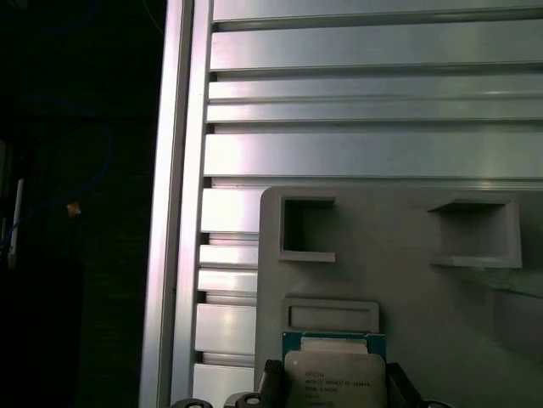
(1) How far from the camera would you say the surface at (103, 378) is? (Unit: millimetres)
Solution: Approximately 1109 mm.
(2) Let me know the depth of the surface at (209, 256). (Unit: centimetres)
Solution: About 22.9 cm from the camera.
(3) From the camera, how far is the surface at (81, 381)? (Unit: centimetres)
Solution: 111.1 cm from the camera.
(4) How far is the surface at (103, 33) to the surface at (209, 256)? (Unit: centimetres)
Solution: 131.7 cm
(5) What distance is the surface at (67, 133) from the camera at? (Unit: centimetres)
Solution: Looks like 118.2 cm.
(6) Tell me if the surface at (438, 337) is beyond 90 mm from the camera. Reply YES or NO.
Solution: YES
